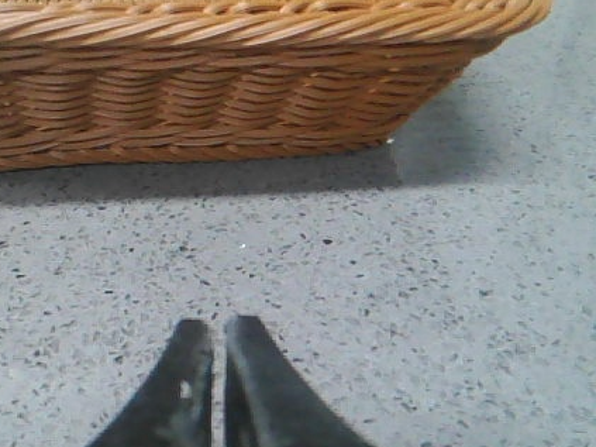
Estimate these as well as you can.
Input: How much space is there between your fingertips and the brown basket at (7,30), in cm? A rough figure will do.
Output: 11
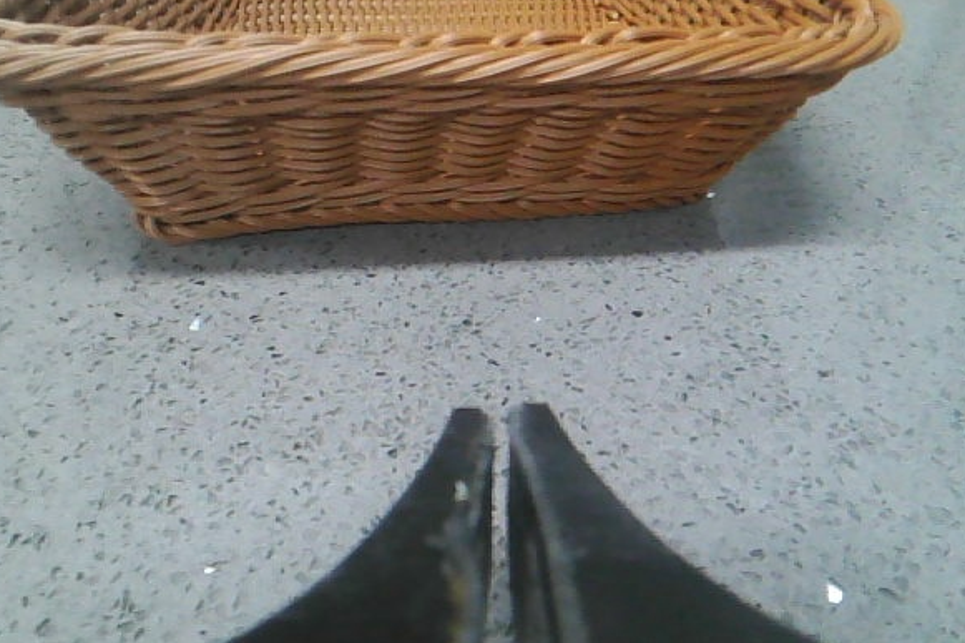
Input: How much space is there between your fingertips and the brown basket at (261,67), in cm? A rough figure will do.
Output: 11
